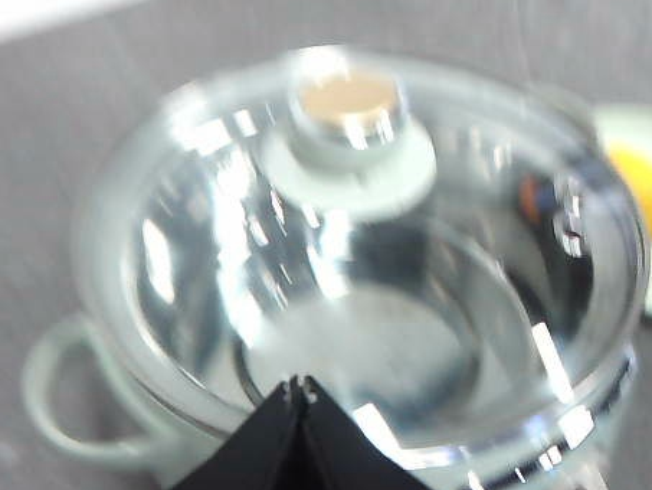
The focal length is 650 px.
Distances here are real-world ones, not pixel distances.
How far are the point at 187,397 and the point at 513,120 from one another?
0.220m

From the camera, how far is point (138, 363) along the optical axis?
24.4cm

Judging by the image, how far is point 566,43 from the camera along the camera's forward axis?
663 millimetres

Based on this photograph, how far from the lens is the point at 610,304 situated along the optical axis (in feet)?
0.865

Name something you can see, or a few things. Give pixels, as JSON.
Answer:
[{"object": "lid", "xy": [360, 265]}]

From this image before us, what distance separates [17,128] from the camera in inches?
23.79

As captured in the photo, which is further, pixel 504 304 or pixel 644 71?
pixel 644 71

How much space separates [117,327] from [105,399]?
0.157 m

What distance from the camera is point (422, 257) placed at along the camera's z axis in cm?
39.8

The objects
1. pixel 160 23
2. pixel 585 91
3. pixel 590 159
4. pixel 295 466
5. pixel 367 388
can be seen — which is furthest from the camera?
pixel 160 23

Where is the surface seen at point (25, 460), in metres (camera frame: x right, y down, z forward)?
(-0.172, 0.123, 0.365)

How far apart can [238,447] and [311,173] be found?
0.172 meters

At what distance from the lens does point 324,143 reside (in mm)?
245

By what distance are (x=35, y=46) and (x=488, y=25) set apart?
48.3 cm

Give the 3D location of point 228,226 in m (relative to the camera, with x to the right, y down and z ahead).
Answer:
(-0.054, -0.010, 0.359)

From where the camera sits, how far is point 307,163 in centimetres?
25.7

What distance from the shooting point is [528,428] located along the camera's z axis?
8.64 inches

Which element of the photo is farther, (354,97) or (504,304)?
(504,304)
